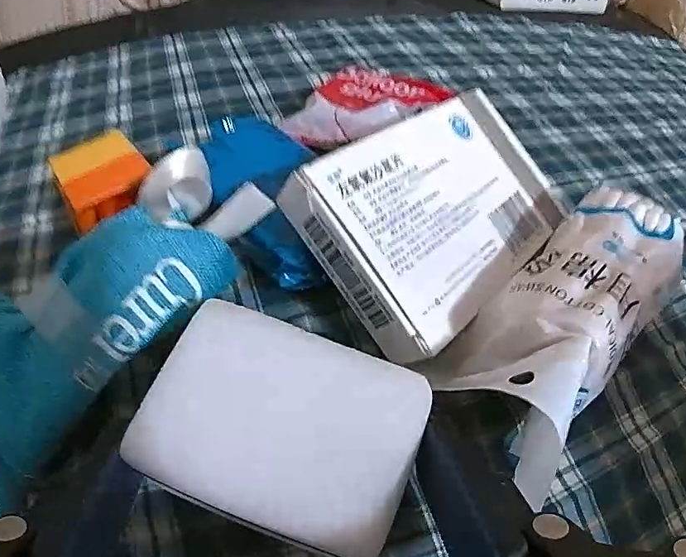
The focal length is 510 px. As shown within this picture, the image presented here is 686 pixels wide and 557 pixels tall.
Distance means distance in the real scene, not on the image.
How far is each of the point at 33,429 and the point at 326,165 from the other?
0.346 feet

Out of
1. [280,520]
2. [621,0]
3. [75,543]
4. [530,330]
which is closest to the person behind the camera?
[75,543]

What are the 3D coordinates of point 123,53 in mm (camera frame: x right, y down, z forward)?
(-145, -155, 300)

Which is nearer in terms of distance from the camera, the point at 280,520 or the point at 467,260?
the point at 280,520

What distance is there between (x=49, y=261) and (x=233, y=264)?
0.288ft

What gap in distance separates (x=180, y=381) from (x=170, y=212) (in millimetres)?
53

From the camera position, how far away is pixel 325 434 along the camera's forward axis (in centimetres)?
10.3

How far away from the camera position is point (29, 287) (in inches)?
6.51

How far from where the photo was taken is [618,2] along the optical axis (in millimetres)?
516

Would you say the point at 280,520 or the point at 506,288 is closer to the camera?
the point at 280,520

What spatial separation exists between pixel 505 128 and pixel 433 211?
0.217 ft

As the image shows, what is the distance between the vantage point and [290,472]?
3.86 inches

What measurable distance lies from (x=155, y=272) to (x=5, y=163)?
164mm

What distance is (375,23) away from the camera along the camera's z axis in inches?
13.94

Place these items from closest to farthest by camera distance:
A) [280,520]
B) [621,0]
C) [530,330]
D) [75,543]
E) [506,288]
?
1. [75,543]
2. [280,520]
3. [530,330]
4. [506,288]
5. [621,0]

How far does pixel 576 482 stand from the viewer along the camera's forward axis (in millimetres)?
134

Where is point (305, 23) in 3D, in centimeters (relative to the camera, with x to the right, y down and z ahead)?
(-2.3, -18.8, 34.4)

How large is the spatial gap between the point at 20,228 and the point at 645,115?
0.39 meters

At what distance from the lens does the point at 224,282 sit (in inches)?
5.59

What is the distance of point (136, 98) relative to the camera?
257 millimetres

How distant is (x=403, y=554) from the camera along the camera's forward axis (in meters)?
0.12

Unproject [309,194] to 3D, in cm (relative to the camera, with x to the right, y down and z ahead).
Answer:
(-0.9, -2.3, 13.8)

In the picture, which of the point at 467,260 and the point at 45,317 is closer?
the point at 45,317
